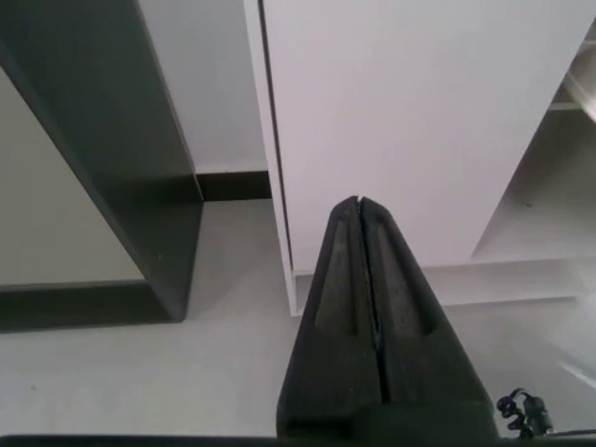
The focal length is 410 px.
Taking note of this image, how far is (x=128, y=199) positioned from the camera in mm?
493

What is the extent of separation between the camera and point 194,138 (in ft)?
2.35

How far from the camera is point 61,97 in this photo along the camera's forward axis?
1.198 ft

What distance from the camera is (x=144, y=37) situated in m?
0.56

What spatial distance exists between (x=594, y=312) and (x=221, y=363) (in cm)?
61.9

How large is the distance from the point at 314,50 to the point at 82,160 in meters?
0.24

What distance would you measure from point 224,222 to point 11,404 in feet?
1.39

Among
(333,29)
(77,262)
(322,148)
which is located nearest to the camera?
(333,29)

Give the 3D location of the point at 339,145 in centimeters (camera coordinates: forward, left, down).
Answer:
(37.5, -3.9, -7.2)

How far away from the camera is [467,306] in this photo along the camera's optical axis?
0.66 m

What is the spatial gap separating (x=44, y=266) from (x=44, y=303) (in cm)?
18.8

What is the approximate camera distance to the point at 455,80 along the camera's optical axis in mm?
322

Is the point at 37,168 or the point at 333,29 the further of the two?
the point at 37,168

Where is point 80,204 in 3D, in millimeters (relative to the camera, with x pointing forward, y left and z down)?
(432, 223, -20)

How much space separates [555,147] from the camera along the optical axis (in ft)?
2.17

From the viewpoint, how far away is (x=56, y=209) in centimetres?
43.7

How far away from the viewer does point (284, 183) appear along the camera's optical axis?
16.27 inches

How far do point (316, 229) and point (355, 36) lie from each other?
0.23 meters

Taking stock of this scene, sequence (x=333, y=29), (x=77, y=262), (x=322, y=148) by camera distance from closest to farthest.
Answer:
(x=333, y=29), (x=322, y=148), (x=77, y=262)

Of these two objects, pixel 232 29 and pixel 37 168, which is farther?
pixel 232 29

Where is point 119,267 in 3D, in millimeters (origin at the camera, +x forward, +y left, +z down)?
(532, 226, 57)

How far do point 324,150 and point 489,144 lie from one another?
16.1 cm
